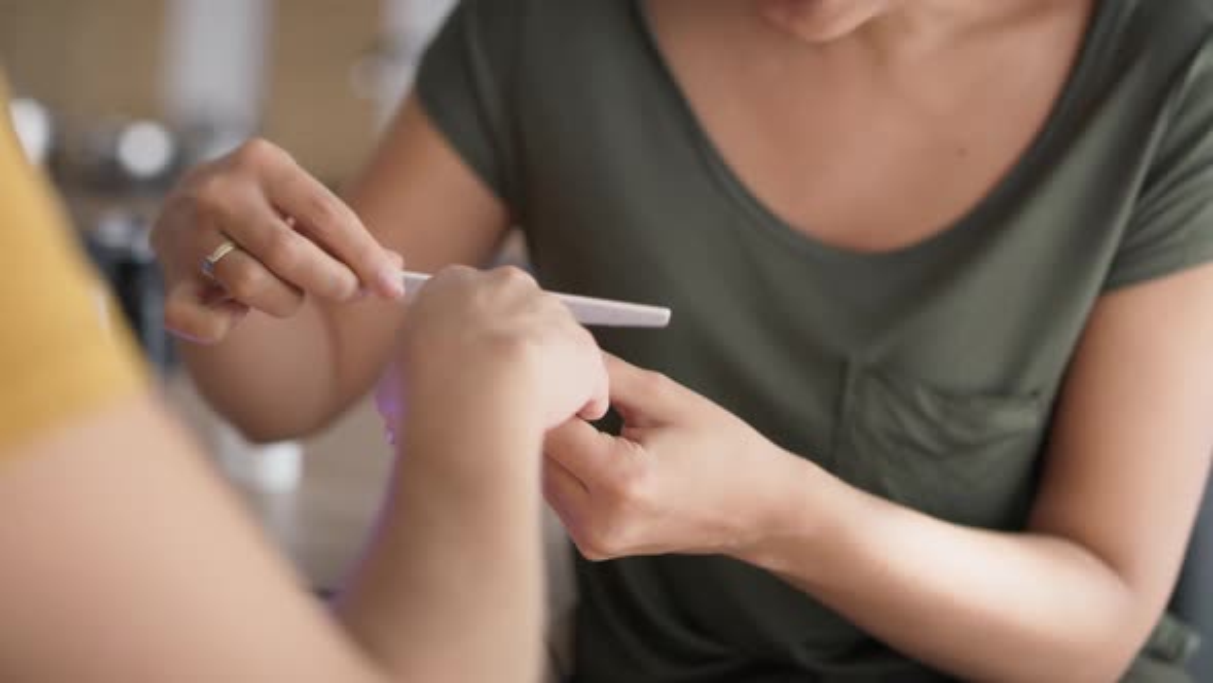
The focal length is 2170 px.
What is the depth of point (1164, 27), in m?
1.182
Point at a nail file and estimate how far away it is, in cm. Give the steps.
Position in the image: (582, 307)
Edge pixels: (406, 282), (669, 319)
Apparent span = √((669 - 406)² + (319 - 282)²) = 266 px
True span ≈ 12.5 cm
Distance from the camera = focal length · true span / apparent span = 2170 · 12.5 / 266 = 102.0 cm
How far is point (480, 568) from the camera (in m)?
0.762
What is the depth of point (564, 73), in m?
1.270
